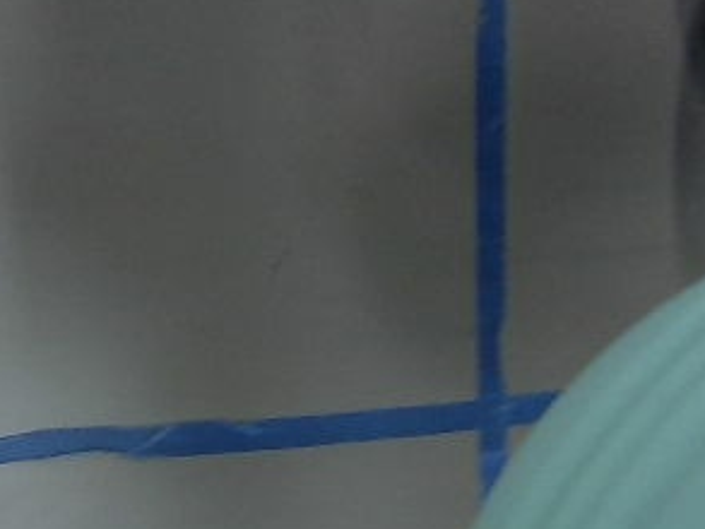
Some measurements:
<question>Checking: how far is the surface at (x=496, y=246) from my camera right now? Use mm.</question>
<answer>348</answer>
<question>Is the surface at (x=220, y=429) set back farther from the camera than the surface at (x=641, y=477)? (Y/N)</question>
<answer>Y</answer>
<question>From where this photo was taken, how far away is the surface at (x=532, y=378)? Use mm.</question>
<answer>355</answer>
